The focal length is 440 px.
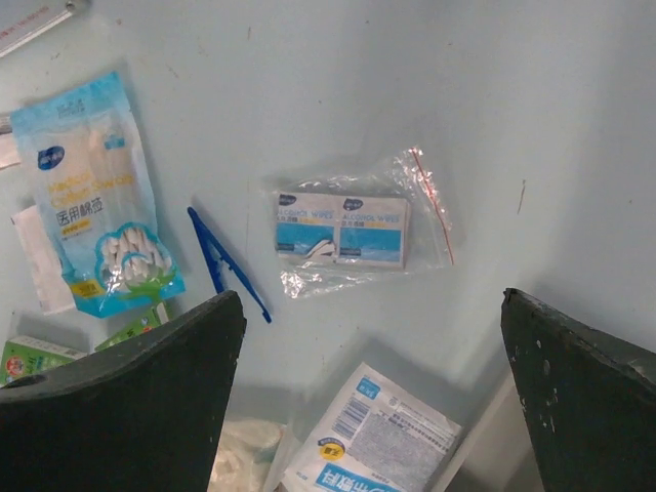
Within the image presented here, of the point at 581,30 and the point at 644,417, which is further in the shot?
the point at 581,30

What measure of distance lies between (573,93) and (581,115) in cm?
1.7

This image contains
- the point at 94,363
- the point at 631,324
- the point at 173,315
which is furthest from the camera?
the point at 173,315

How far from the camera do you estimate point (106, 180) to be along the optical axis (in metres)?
0.35

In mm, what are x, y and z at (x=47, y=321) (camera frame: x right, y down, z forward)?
(-225, 61, 378)

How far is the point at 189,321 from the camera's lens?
0.379 ft

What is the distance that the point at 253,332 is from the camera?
13.74 inches

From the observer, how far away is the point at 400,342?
0.33 m

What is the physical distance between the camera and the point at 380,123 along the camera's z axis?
32.9 cm

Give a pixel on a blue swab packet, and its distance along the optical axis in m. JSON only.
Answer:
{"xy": [98, 196], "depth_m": 0.351}

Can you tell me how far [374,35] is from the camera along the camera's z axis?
328 mm

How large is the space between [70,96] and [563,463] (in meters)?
0.41

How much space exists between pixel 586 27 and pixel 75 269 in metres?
0.42

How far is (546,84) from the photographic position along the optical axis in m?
0.31

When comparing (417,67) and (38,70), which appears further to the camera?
(38,70)

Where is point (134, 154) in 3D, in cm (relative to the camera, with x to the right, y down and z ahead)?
(-14.9, -7.1, 35.8)

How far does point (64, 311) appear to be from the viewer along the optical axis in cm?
37.5

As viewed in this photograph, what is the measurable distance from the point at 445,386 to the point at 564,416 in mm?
242
